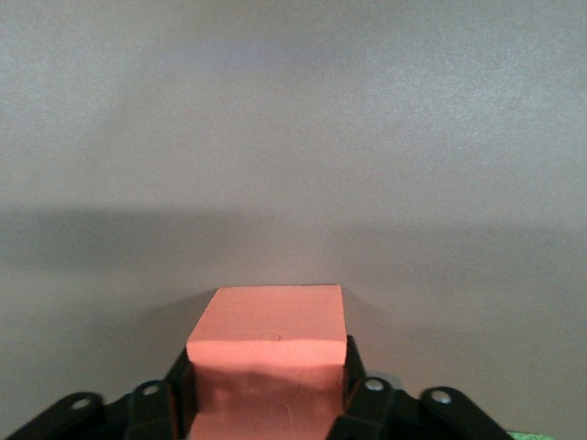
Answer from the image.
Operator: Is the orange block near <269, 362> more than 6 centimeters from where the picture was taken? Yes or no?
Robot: yes
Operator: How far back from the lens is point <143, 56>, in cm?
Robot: 16.8 centimeters
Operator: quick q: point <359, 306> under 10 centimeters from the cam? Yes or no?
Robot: no
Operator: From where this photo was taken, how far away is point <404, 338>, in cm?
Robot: 18.9 centimeters
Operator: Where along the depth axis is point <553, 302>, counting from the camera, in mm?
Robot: 187 millimeters
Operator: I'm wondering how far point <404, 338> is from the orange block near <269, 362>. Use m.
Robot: 0.094 meters
